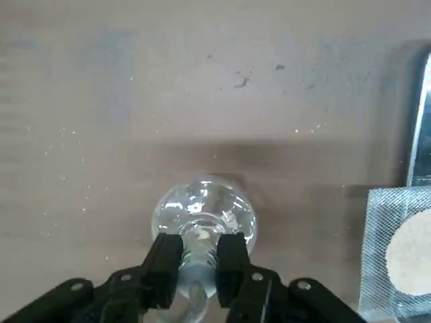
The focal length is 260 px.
[request] Please report the distance between the lens and pixel column 172, row 169.
[A] 484 mm
[B] 249 mm
[reply] B
[request] Camera distance of pixel column 122, row 36?
[A] 230 mm
[B] 426 mm
[reply] A
[request] Can you tell how far pixel column 132, row 134 is from the camera?
[A] 246 mm
[B] 367 mm
[C] 110 mm
[D] 165 mm
[reply] A
[request] Is pixel column 47, row 169 less than 110 mm away from where the picture was taken?
[A] No
[B] Yes
[reply] A
[request] Depth of pixel column 67, row 174 from the viewer?
[A] 257 mm
[B] 64 mm
[C] 516 mm
[D] 128 mm
[reply] A
